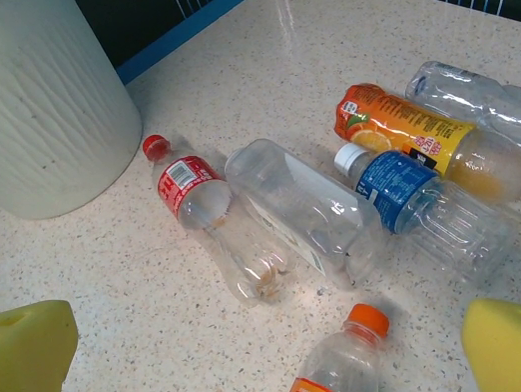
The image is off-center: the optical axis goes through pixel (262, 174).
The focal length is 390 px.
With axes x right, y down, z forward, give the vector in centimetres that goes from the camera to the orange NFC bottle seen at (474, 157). (17.8, -1.4, 32.5)
